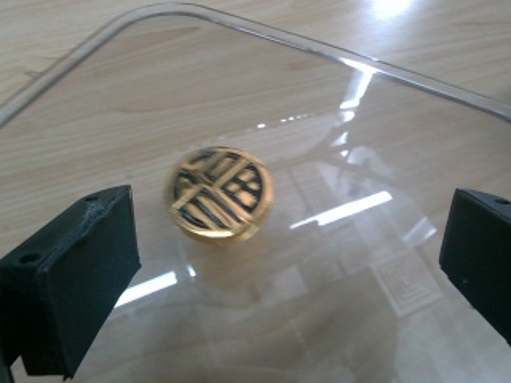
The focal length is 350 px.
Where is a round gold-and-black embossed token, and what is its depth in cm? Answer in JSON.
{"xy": [221, 189], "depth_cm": 10.9}
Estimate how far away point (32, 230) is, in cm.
13.5
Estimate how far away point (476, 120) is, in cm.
17.1
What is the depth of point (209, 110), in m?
0.171
